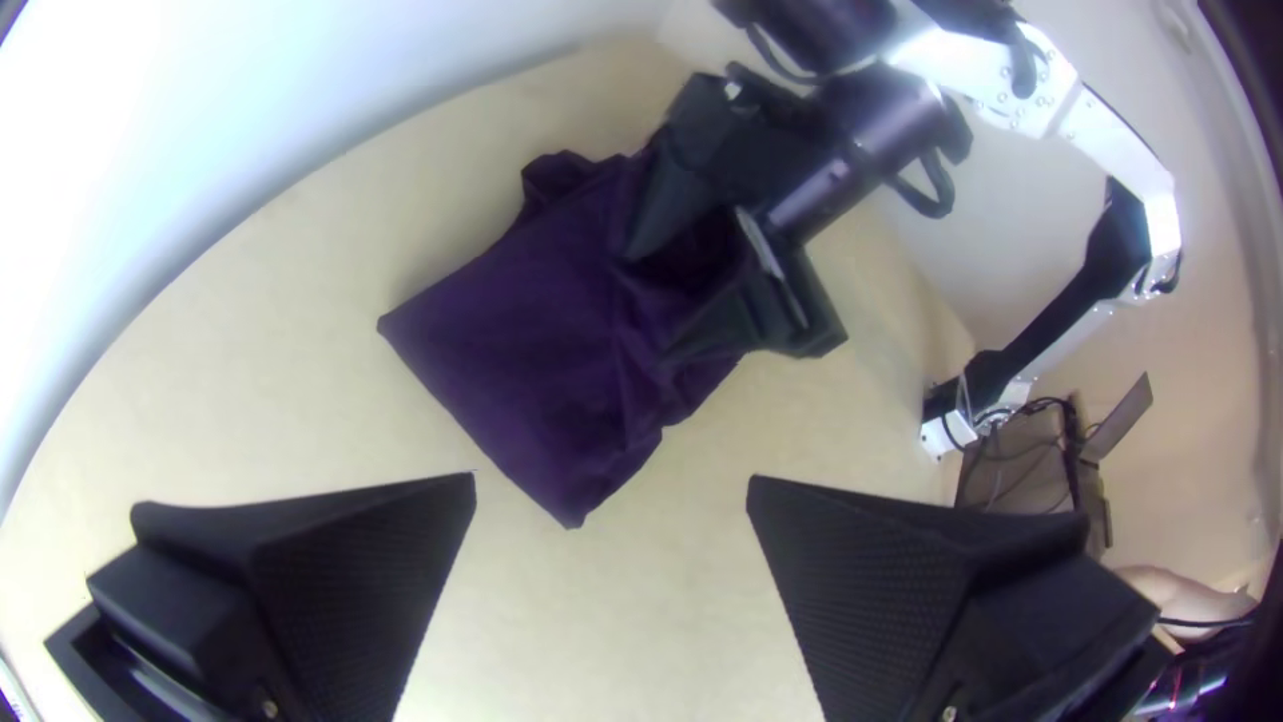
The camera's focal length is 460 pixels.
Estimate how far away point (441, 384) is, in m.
0.279
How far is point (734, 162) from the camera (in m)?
0.193
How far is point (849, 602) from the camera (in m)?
0.066
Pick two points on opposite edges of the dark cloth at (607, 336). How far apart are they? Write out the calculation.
Actual span ≈ 18.9 cm
Opposite edges: (503, 236), (689, 415)
Span in the image = √((689 − 503)² + (415 − 236)²) = 258 px
